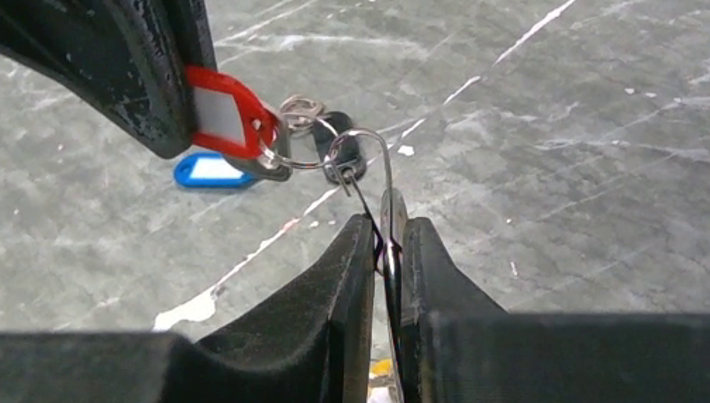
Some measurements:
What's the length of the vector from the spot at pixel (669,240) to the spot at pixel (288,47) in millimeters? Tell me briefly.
The distance is about 246 mm.
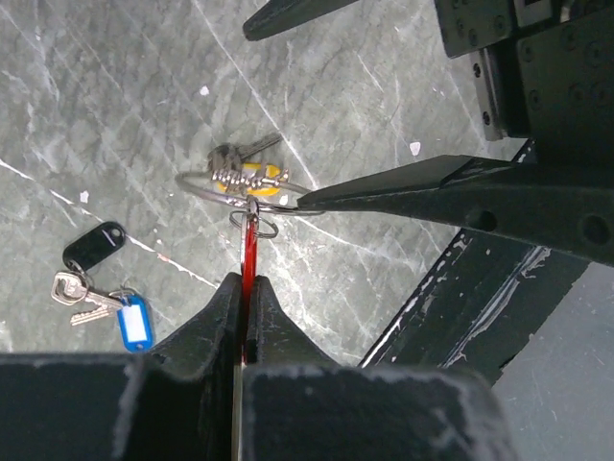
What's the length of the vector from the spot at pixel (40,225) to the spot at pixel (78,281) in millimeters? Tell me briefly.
The distance is about 48 mm.
